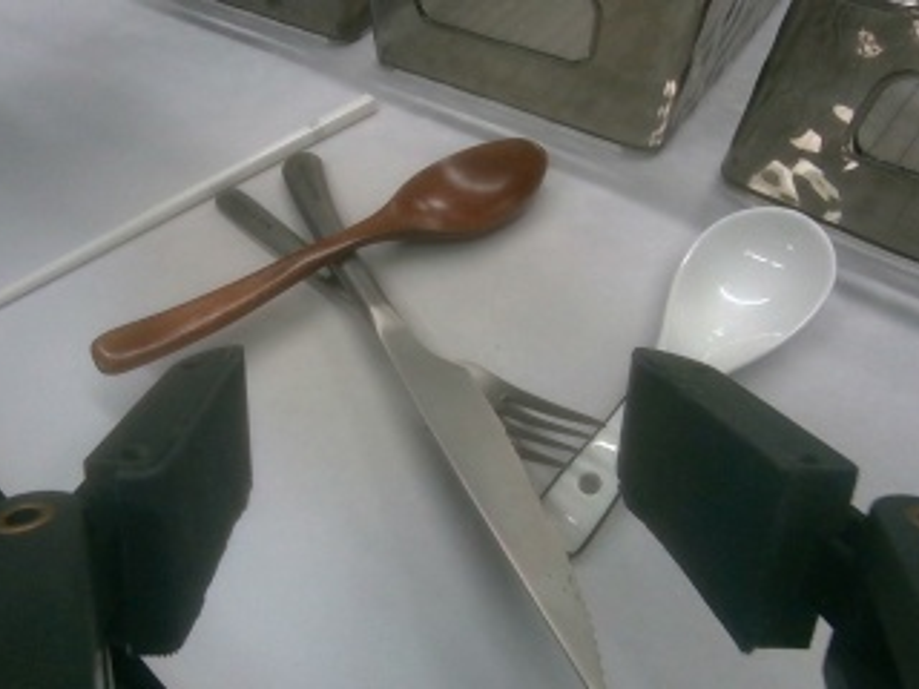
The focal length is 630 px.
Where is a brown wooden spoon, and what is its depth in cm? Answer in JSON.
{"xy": [469, 193], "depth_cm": 23.5}
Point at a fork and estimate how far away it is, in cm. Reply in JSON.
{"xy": [549, 432], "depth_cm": 19.2}
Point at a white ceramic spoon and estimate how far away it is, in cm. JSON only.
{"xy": [753, 282], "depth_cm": 20.1}
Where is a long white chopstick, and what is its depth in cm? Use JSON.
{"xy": [360, 107], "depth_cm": 29.8}
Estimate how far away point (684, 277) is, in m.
0.207
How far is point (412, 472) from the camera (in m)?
0.193
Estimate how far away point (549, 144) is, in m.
0.268
